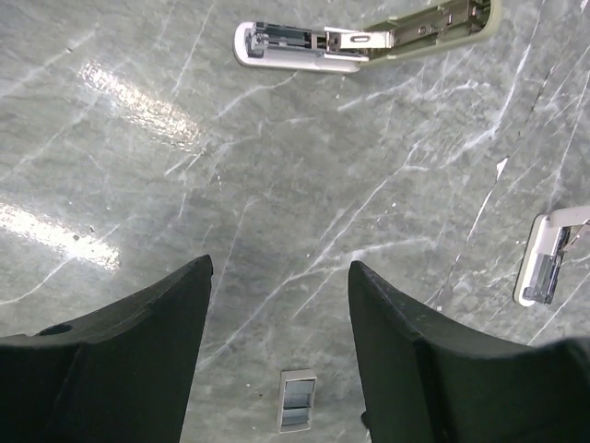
- The stapler seen at x=558, y=231 sideways from the fingers: how far?
- 11.3 inches to the right.
- Along the line the hand is pointing, how far ahead of the fingertips does the stapler seen at x=558, y=231 lie?
- 6.3 inches.
